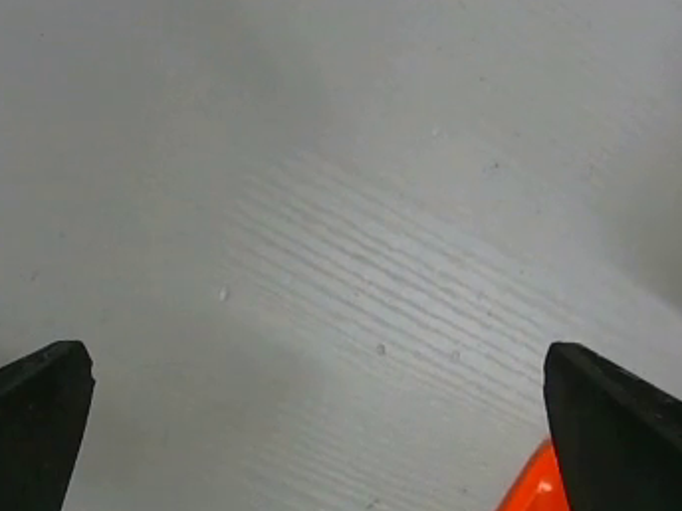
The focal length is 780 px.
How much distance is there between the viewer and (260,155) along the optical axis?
0.224 m

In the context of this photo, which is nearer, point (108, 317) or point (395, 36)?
point (108, 317)

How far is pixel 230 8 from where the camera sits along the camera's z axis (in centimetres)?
22.4

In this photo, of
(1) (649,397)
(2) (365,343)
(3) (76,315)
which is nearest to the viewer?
(1) (649,397)

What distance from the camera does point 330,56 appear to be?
9.14 inches

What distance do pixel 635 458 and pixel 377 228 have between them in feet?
0.453

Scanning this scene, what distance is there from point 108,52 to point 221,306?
0.250 feet

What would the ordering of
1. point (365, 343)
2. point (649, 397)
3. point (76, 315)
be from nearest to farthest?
point (649, 397)
point (76, 315)
point (365, 343)

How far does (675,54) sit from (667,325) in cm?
9.4

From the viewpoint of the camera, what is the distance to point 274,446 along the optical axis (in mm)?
220

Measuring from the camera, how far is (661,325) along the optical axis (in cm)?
25.8

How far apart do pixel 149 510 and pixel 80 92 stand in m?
0.115

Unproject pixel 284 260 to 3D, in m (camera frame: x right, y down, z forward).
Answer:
(-0.016, 0.002, 0.224)

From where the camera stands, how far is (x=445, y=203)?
0.239 meters

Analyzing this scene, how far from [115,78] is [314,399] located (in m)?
0.105

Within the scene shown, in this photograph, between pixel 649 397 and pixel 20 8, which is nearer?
pixel 649 397

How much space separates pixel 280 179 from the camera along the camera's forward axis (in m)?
0.225

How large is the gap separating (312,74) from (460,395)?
107 millimetres

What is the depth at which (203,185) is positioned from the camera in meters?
0.219

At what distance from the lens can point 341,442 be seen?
0.226m

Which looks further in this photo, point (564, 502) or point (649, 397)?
point (564, 502)

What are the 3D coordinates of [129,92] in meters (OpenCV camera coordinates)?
(-0.058, -0.045, 0.215)

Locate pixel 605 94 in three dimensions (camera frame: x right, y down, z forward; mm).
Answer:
(88, -54, 258)
